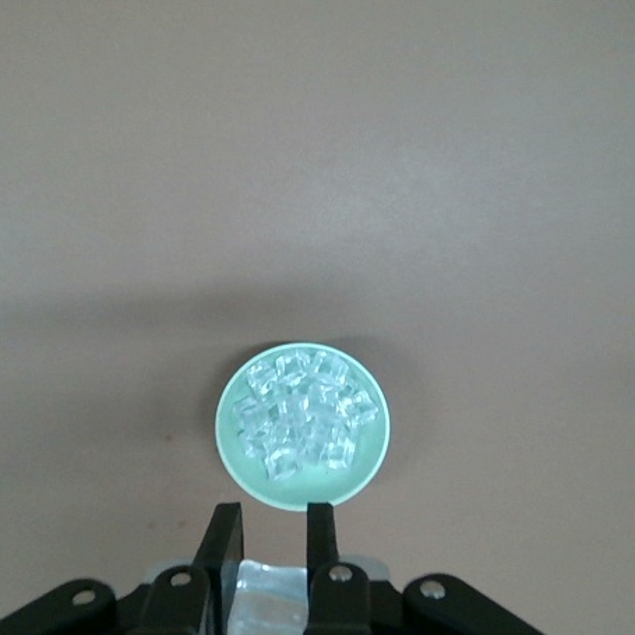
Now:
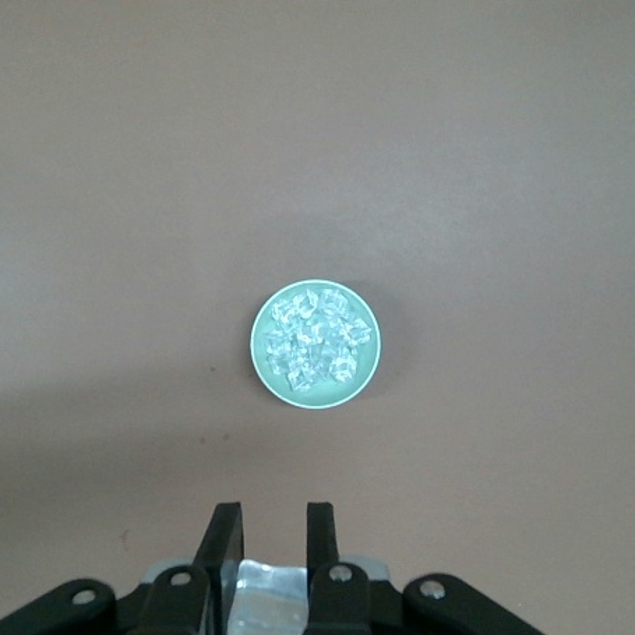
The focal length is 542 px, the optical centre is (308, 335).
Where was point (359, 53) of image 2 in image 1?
[386, 29]
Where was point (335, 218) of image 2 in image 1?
[339, 253]
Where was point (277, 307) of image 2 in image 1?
[254, 373]
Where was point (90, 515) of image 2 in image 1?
[4, 608]
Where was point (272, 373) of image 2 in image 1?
[244, 454]
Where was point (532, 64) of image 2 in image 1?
[620, 61]
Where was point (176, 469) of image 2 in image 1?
[116, 559]
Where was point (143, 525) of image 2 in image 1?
hidden
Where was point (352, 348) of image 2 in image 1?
[351, 428]
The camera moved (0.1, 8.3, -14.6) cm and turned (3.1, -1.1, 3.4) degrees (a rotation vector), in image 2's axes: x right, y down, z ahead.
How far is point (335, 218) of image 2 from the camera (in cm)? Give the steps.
Match in image 1: (339, 253)
Lens distortion: small
Corrected for the turn = (339, 253) rotated by (-3.1, 1.1, -3.4) degrees = (345, 281)
Parallax in y = 281 - 218 = 63 px
Pixels from centre = 281 - 335 = -54 px
Depth = (focal length · move down - pixels from centre · move ahead) / parallax = (542 · 8.3 - (-54) · (-14.6)) / 63 = (4498.6 - 788.4) / 63 = 3710.2 / 63 = 58.9 cm
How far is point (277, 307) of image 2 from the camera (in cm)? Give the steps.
Match in image 1: (254, 373)
Lens distortion: small
Corrected for the turn = (254, 373) rotated by (-3.1, 1.1, -3.4) degrees = (267, 405)
Parallax in y = 405 - 307 = 98 px
Pixels from centre = 405 - 335 = 70 px
Depth = (focal length · move down - pixels from centre · move ahead) / parallax = (542 · 8.3 - 70 · (-14.6)) / 98 = (4498.6 - (-1022)) / 98 = 5520.6 / 98 = 56.3 cm
